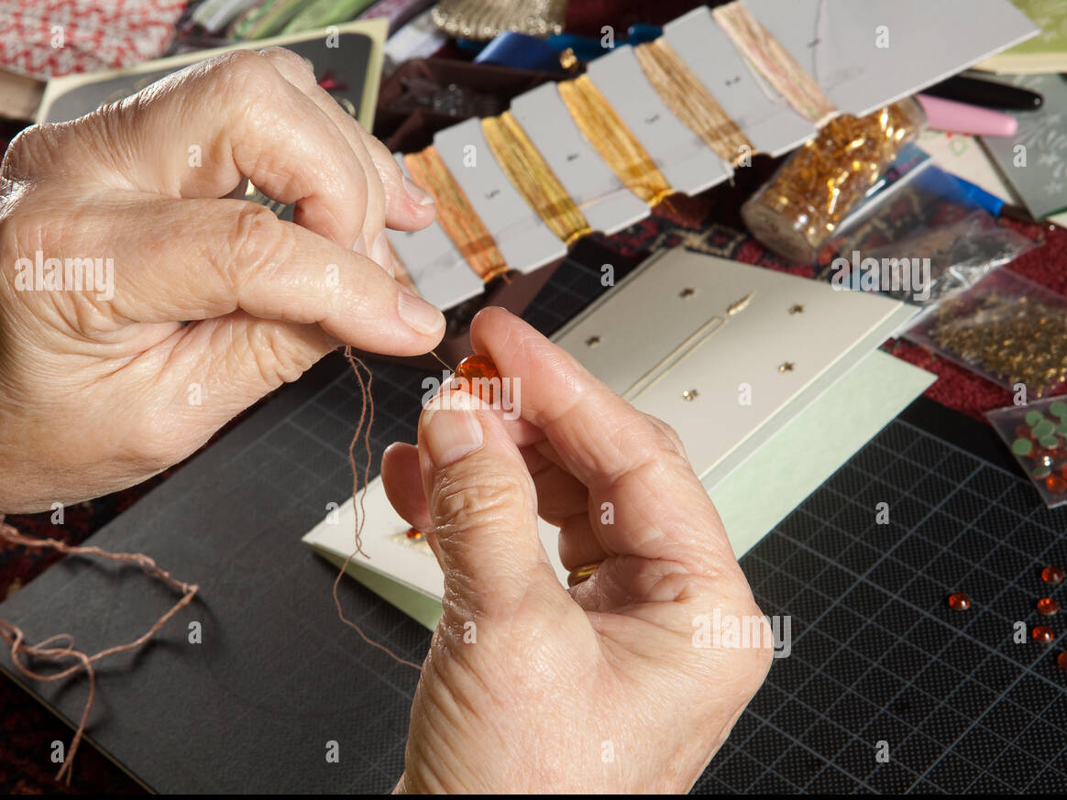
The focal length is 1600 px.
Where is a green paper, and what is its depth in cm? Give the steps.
Location: (764, 465)
Opposite edges: (406, 613), (930, 384)
Span in the image = √((930 − 406)² + (613 − 384)²) = 572 px
Actual span ≈ 16.5 cm
Distance = focal length × actual span ÷ span in the image = 1600 × 16.5 ÷ 572 = 46.2 cm
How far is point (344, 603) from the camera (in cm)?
43.8
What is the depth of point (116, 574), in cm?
45.1
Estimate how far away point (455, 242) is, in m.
0.485
